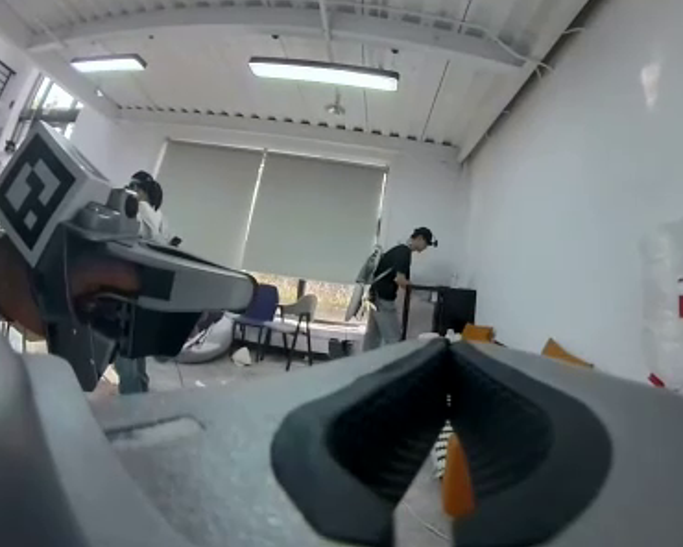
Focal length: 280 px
1. Between the surface at column 482, row 91 and the surface at column 207, row 363, what's closest to the camera?
the surface at column 482, row 91
2. Quick one: depth of the surface at column 460, row 279? No need to be exact.
323 cm
3. For this image, determine the depth of the surface at column 222, row 161. No need to be exact.
400 cm
4. Range to the surface at column 392, row 178? No need to be exact.
345 cm
